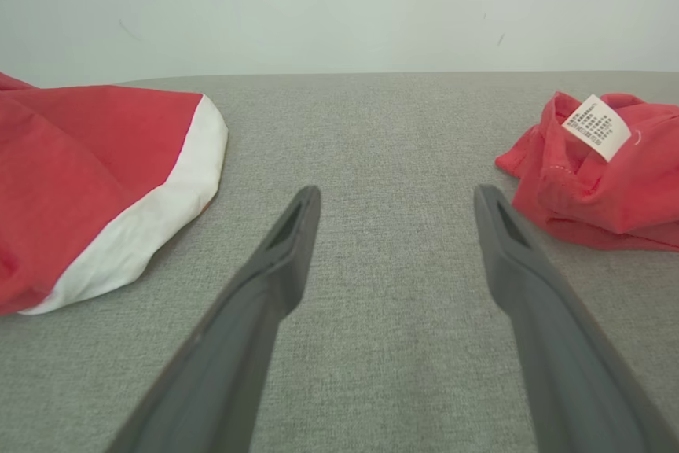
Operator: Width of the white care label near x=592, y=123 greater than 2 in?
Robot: No
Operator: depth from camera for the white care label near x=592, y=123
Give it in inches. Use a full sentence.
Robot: Looking through the camera, the white care label near x=592, y=123 is about 8.6 in away.
